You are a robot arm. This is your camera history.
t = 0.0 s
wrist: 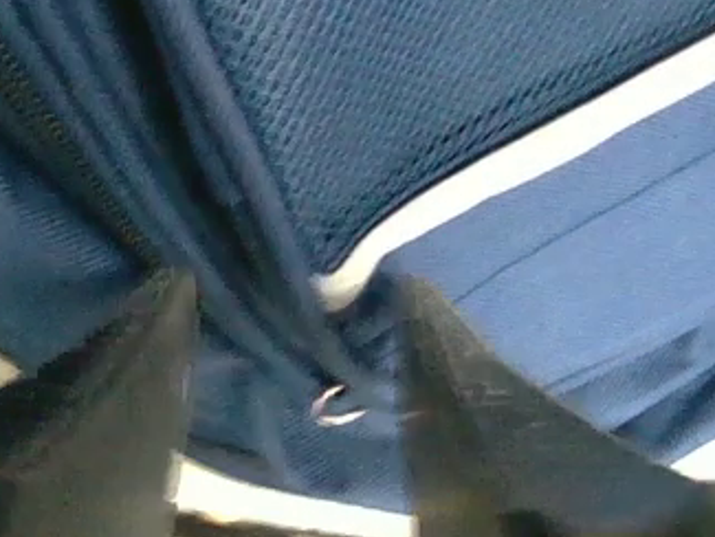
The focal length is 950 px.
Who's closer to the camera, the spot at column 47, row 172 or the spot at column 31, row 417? Depth-wise, of the spot at column 47, row 172 and the spot at column 31, row 417, the nearer is the spot at column 31, row 417.
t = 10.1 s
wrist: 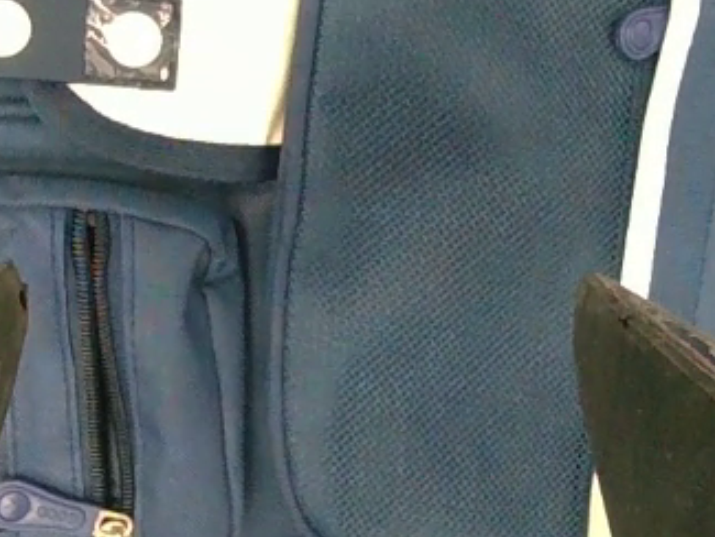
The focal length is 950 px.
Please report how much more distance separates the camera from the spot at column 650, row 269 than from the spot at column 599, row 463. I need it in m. How much farther the spot at column 650, row 269 is than the spot at column 599, row 463 from the camera: 0.138 meters.
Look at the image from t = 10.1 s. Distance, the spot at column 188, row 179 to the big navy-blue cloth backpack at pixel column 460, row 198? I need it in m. The straight-line distance between the spot at column 188, row 179 and the big navy-blue cloth backpack at pixel column 460, row 198 is 0.076 meters.
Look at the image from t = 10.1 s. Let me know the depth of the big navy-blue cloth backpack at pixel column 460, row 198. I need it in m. The depth of the big navy-blue cloth backpack at pixel column 460, row 198 is 0.266 meters.
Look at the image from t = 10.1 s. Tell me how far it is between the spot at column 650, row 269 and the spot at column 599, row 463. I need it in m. Measured point to point, the spot at column 650, row 269 and the spot at column 599, row 463 are 0.149 meters apart.
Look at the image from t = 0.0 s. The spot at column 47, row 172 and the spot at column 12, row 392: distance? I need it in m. The spot at column 12, row 392 lies at a distance from the spot at column 47, row 172 of about 0.048 meters.
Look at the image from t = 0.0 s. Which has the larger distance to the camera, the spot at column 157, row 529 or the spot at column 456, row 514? Given the spot at column 157, row 529 and the spot at column 456, row 514, the farther one from the lens is the spot at column 157, row 529.
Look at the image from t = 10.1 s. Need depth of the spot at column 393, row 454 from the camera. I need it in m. The spot at column 393, row 454 has a depth from the camera of 0.278 meters.
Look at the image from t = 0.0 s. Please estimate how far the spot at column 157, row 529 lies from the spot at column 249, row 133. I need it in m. A string stretched from the spot at column 157, row 529 to the spot at column 249, row 133 would measure 0.052 meters.
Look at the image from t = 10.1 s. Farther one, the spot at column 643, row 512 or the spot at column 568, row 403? Of the pair the spot at column 643, row 512 and the spot at column 568, row 403, the one farther out is the spot at column 568, row 403.
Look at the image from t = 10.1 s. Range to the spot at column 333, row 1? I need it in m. The spot at column 333, row 1 sits 0.249 meters from the camera.
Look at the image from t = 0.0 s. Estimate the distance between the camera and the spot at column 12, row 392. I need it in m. The spot at column 12, row 392 sits 0.096 meters from the camera.
